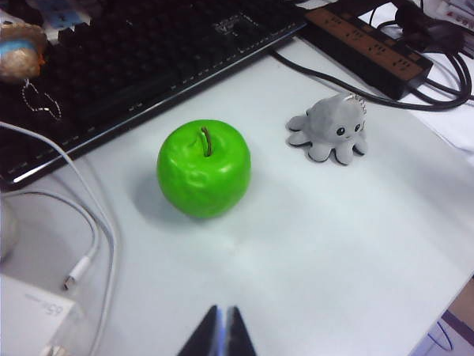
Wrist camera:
**Question:** Would moving the gripper 9.2 inches in its pointing direction leave it still before the green apple?
**Answer:** no

**Question:** Going 5 inches along the direction the fingers point: short of the keyboard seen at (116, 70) still?
**Answer:** yes

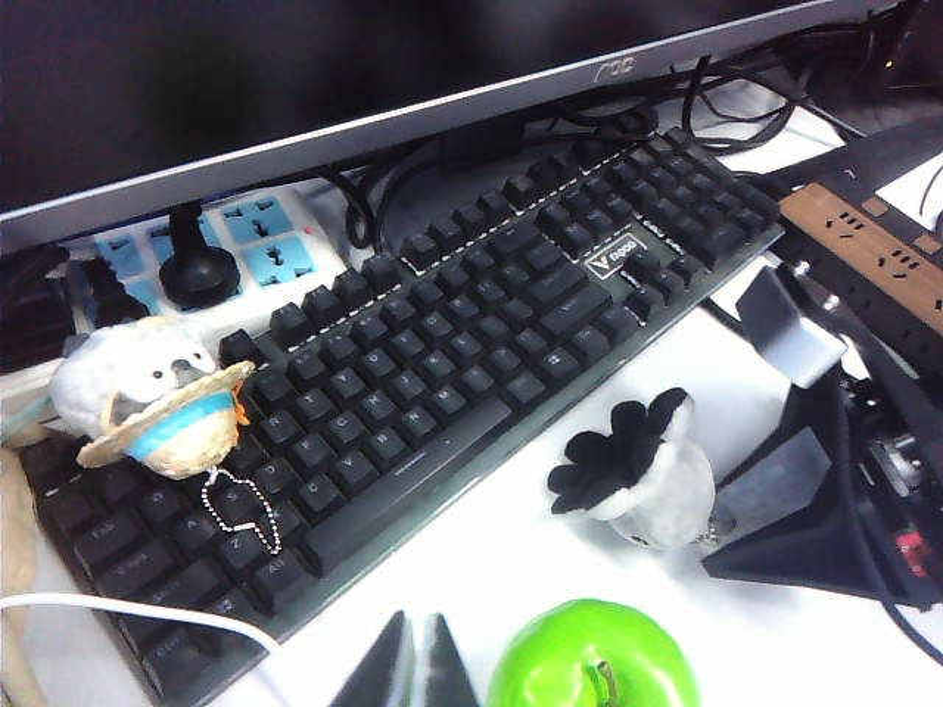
**Question:** Would moving the gripper 4 inches in its pointing direction leave it still before the keyboard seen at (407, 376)?
**Answer:** yes

**Question:** Going 6.6 inches along the direction the fingers point: short of the green apple still?
**Answer:** no

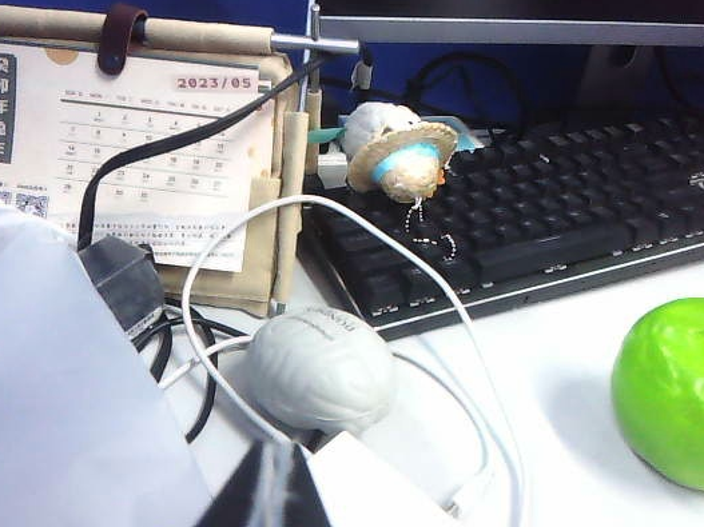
**Question:** Would moving the gripper 11 inches in its pointing direction leave it still before the green apple?
**Answer:** no

**Question:** Going 20 inches along the direction the fingers point: short of the desk calendar still?
**Answer:** no

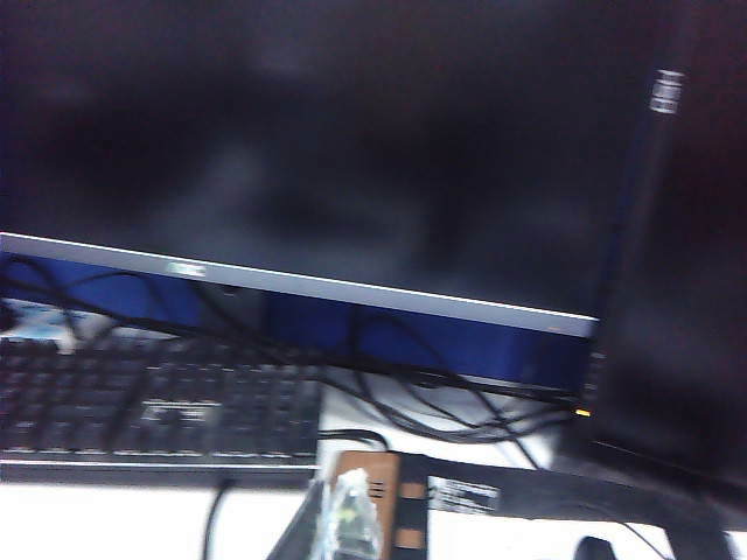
**Question:** Would moving the gripper 18 inches in its pointing direction leave it still before the keyboard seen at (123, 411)?
**Answer:** no

